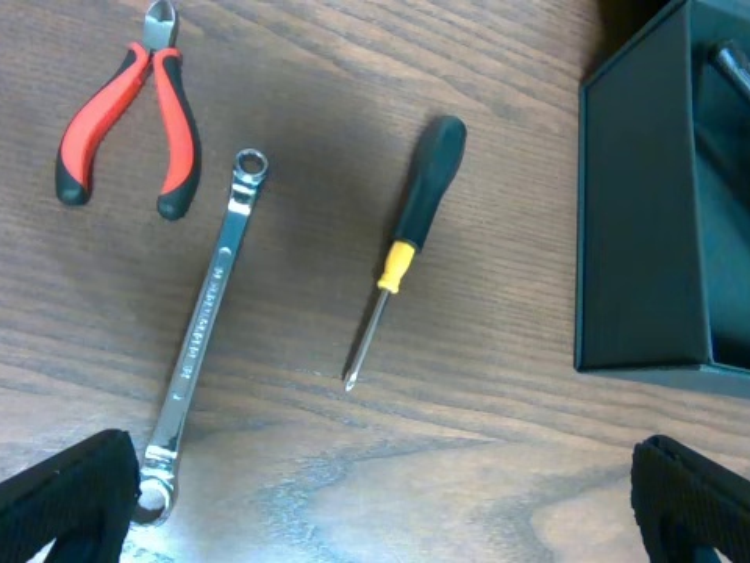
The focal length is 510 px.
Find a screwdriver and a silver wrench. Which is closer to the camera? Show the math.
Screwdriver: at (436, 161), depth ≈ 25.7 cm
Silver wrench: at (158, 468), depth ≈ 20.3 cm
Comparison: 20.3 < 25.7
Closer: silver wrench
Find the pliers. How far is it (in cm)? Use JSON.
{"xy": [96, 118], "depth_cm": 22.0}
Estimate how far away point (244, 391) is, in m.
0.223
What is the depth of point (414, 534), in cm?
23.1
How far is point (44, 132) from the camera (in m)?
0.222
